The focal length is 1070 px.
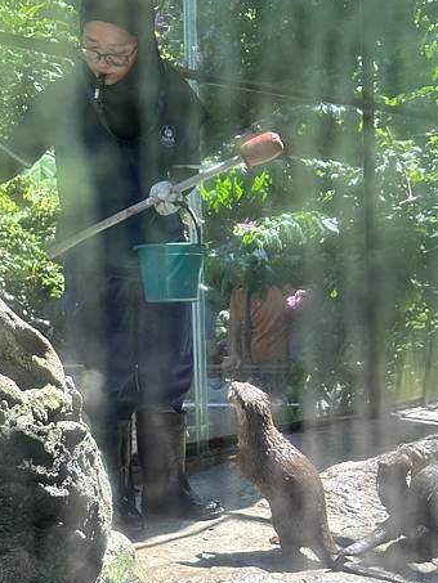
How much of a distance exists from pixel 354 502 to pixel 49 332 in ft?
4.66

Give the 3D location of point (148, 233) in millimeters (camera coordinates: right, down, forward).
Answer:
(-264, -218, 4023)

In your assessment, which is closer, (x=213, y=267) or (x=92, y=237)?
(x=92, y=237)

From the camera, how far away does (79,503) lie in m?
2.14

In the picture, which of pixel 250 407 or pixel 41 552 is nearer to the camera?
pixel 41 552

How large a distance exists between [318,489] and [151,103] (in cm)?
155

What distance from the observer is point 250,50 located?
610 centimetres

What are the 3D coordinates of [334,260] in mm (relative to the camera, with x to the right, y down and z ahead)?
(699, -187, 6512)

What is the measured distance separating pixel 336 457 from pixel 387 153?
248 cm

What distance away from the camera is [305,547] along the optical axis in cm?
339

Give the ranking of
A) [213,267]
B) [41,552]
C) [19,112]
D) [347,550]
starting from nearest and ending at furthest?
[41,552] → [347,550] → [19,112] → [213,267]

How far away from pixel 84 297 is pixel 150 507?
0.86 meters

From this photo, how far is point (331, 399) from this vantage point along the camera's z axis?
643cm

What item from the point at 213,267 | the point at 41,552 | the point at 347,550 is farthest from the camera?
the point at 213,267

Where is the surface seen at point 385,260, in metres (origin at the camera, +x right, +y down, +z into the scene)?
(1.04, -0.19, 6.69)

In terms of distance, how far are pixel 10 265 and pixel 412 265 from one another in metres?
3.37

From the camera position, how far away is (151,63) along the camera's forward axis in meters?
3.99

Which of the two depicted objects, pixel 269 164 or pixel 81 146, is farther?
pixel 269 164

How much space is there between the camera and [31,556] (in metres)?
2.06

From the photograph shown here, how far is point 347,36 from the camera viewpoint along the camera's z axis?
6652mm

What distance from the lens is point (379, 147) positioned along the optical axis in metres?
6.93

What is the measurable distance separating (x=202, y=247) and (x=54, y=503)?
1672 millimetres

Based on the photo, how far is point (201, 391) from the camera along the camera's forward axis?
5.06 m
